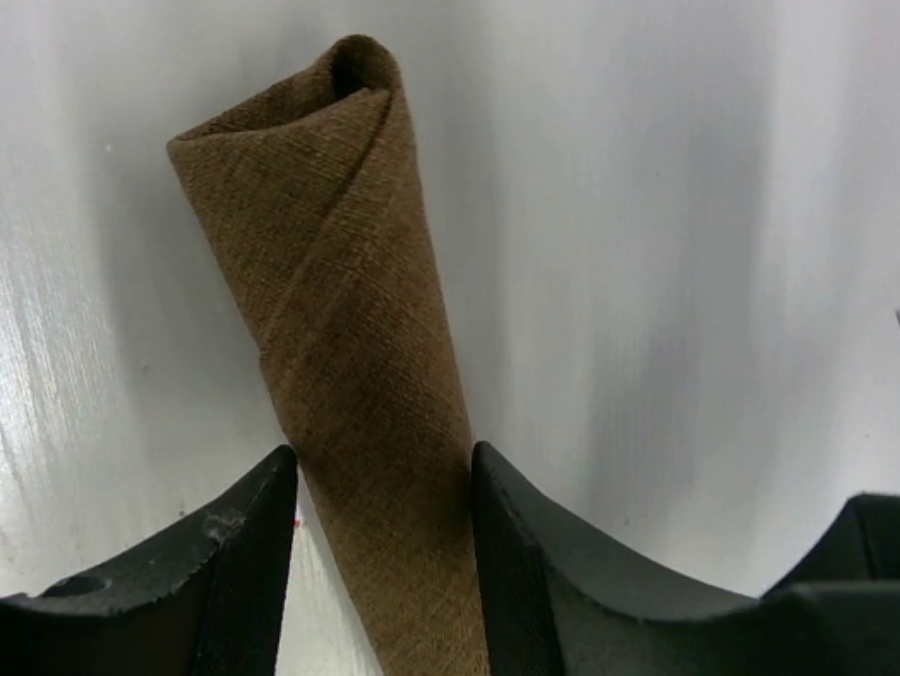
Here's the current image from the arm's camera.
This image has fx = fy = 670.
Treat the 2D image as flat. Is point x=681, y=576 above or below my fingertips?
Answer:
below
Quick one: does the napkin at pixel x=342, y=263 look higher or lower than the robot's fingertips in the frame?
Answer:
higher
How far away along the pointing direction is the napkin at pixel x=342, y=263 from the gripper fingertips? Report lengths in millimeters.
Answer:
17 millimeters
